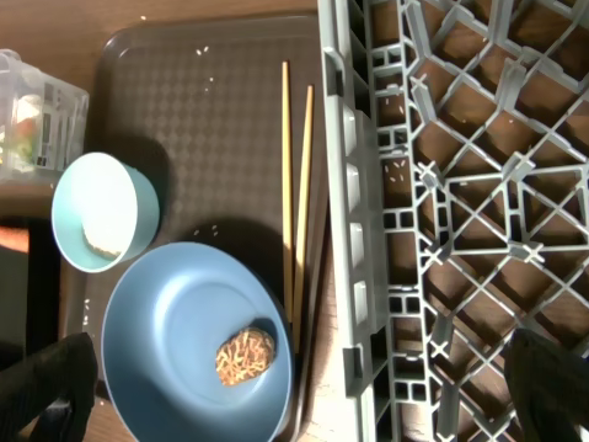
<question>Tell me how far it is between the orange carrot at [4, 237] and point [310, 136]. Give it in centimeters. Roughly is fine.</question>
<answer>Best guess: 41 centimeters.</answer>
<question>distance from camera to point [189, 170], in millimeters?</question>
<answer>415 millimeters or so.</answer>
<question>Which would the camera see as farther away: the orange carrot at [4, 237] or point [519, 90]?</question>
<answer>I'd go with the orange carrot at [4, 237].</answer>
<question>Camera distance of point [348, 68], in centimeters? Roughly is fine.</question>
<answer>Somewhere near 28 centimeters.</answer>
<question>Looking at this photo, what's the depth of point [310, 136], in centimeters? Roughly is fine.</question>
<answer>The camera is 36 centimeters from point [310, 136].</answer>
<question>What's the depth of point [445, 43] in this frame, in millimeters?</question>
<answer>Depth: 315 millimeters.</answer>
